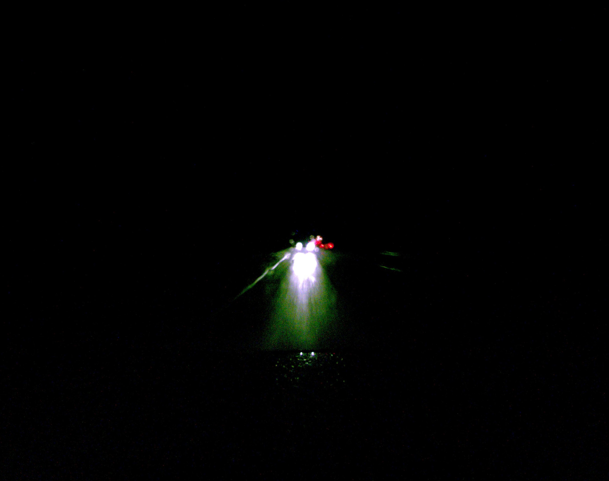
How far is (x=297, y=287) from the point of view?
781 cm

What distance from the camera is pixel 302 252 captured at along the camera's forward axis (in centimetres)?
3124

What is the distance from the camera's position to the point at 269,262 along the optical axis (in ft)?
48.3

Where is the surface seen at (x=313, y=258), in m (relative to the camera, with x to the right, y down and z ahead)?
(0.72, 1.45, 19.32)

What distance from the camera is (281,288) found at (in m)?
7.61

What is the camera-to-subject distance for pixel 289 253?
25.9m

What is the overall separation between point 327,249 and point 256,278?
2644 centimetres

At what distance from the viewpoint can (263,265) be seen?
1240 cm

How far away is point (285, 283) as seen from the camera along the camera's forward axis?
8444 millimetres

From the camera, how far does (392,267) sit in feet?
44.7

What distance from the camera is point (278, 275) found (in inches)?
408

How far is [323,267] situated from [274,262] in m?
3.79

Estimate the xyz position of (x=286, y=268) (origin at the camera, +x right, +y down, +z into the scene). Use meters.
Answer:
(-1.19, 1.57, 13.21)

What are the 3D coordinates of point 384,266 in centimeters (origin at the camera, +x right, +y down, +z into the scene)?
(507, 151, 1383)
